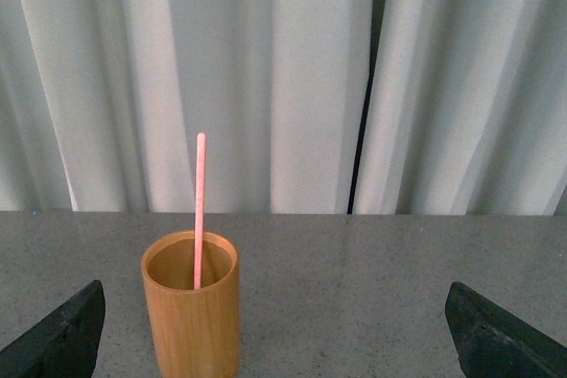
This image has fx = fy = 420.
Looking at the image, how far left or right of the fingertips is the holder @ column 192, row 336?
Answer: left: 42 mm
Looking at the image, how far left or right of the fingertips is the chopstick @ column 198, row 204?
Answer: left: 40 mm
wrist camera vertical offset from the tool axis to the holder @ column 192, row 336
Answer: down: 196 mm
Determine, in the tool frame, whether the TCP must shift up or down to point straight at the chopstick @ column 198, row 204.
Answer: down
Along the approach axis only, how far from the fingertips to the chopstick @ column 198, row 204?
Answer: approx. 242 mm
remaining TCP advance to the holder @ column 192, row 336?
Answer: approx. 160 mm
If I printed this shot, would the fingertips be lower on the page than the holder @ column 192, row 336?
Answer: no
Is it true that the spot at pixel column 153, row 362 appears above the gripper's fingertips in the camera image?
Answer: no
